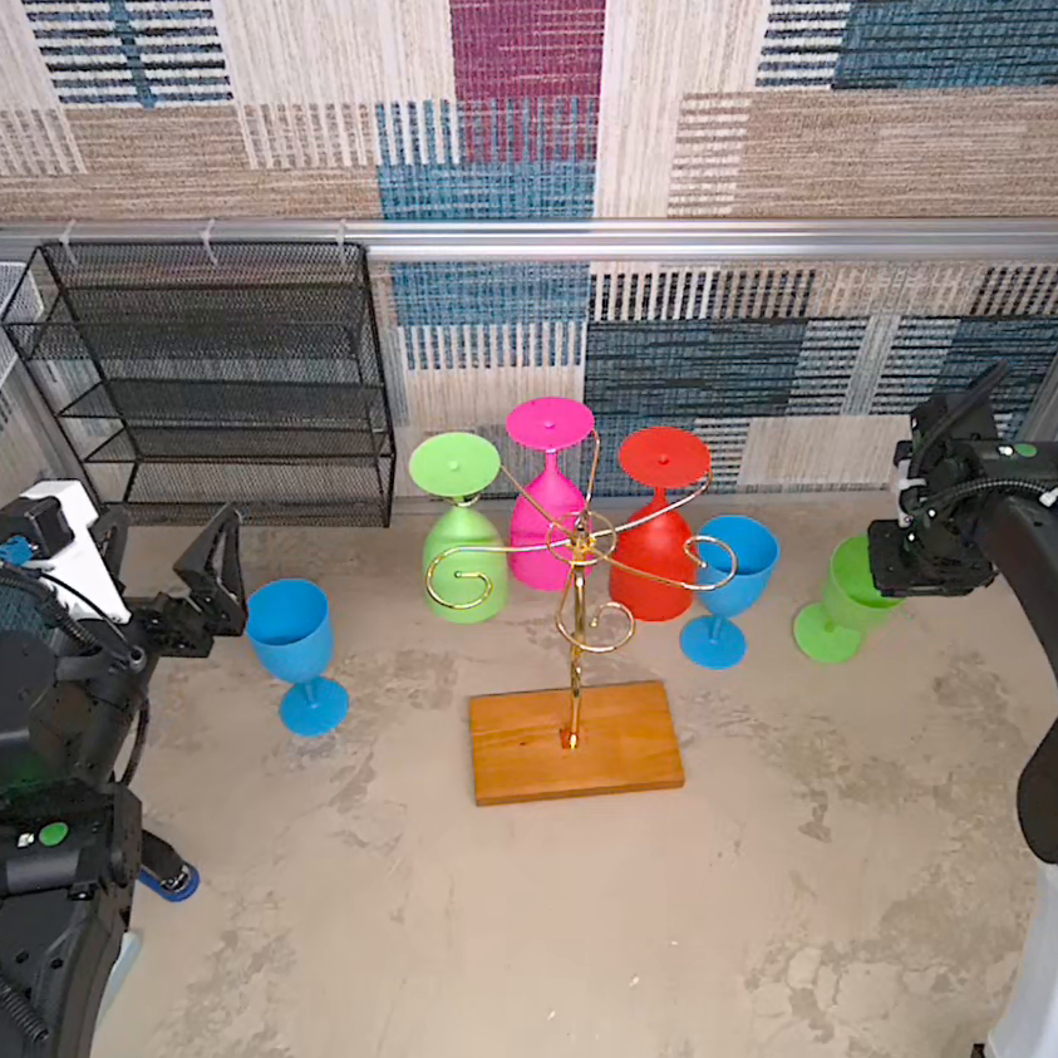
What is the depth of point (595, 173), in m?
0.926
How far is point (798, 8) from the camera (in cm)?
81.0
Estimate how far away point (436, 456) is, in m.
0.799
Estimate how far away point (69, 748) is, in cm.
54.6
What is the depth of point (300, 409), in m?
1.148
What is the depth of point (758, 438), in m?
1.209
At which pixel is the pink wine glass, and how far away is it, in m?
(551, 530), 0.768 m
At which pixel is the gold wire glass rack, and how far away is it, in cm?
(456, 572), 84.1 cm
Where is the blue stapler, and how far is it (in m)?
(162, 867), 0.875 m
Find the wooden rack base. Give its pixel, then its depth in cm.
(556, 741), 98.9 cm
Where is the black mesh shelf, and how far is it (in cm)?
(188, 372), 110.5 cm
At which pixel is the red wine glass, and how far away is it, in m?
(653, 559), 0.840 m
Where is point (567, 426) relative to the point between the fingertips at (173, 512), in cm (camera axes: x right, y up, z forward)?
28.9, 8.6, 13.3
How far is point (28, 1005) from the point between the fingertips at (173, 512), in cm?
33.9
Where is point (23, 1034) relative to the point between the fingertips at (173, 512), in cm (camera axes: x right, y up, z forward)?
1.0, -26.9, -22.7
